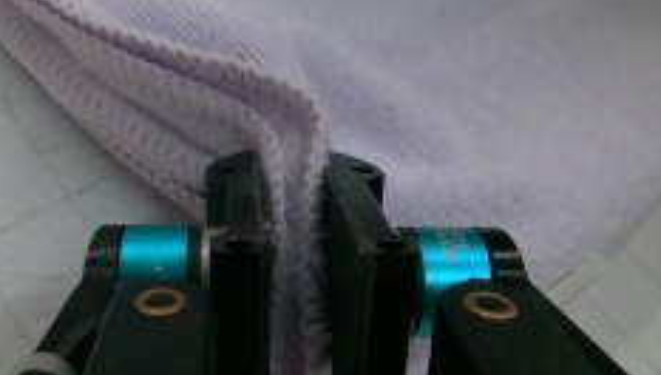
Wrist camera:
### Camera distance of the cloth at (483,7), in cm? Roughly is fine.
Approx. 18cm

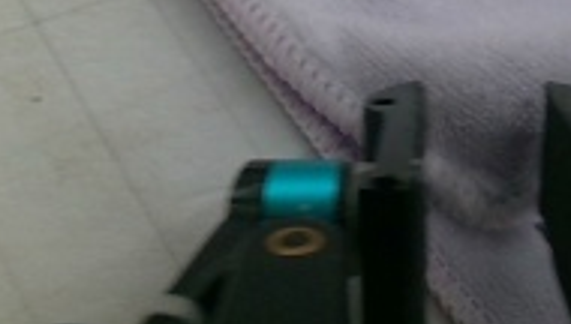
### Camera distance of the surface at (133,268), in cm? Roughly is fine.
Approx. 11cm

